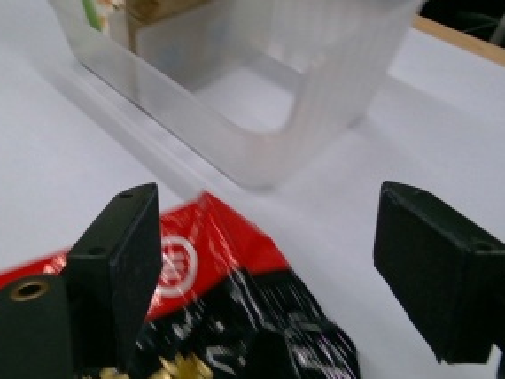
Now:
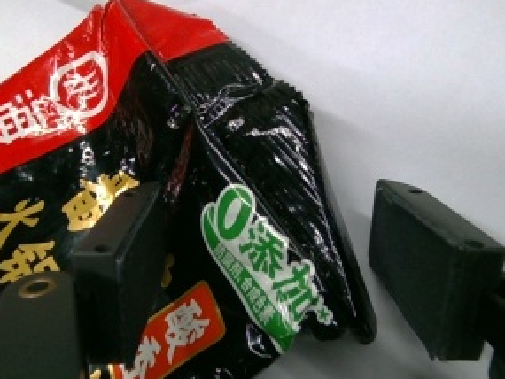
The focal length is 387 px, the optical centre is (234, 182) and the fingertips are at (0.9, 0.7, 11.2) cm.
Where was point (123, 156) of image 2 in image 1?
[200, 345]
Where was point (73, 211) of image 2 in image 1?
out of view
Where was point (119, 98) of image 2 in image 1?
[205, 293]
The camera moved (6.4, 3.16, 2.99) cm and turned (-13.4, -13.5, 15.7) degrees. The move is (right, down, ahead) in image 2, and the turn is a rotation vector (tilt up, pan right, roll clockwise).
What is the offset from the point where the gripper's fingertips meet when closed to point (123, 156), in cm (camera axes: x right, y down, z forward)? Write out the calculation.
Same point in image 1: (200, 345)
Lens distortion: small
With the camera's turn undone = (200, 345) rotated by (13.4, 13.5, -15.7) degrees = (322, 240)
Shift in x = 322 - 123 = 199 px
Pixels from centre = 322 - 234 = 88 px
Depth = (focal length · move right - pixels from centre · move ahead) / shift = (387 · 6.4 - 88 · 2.99) / 199 = (2476.8 - 263.12) / 199 = 2213.68 / 199 = 11.1 cm
Right of the camera = (x - centre x) · depth / focal length = (123 - 234) · 11.1 / 387 = -3.2 cm
Down from the camera = (y - centre y) · depth / focal length = (156 - 182) · 11.1 / 387 = -0.7 cm
From the fingertips = (right, down, depth) - fingertips = (-3.2, -0.7, 11.1) - (0.9, 0.7, 11.2) = (-4.1, -1.4, -0.1) cm
Between the fingers? maybe
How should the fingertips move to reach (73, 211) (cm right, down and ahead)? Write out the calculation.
Same point in image 1: out of view, so can't triangulate
Depth by eye ≈ 10.6 cm
Right of the camera = (x - centre x) · depth / focal length = (73 - 234) · 10.6 / 387 = -4.4 cm
Down from the camera = (y - centre y) · depth / focal length = (211 - 182) · 10.6 / 387 = 0.8 cm
From the fingertips = (right, down, depth) - fingertips = (-4.4, 0.8, 10.6) - (0.9, 0.7, 11.2) = (-5.3, 0.1, -0.6) cm
Between the fingers? no
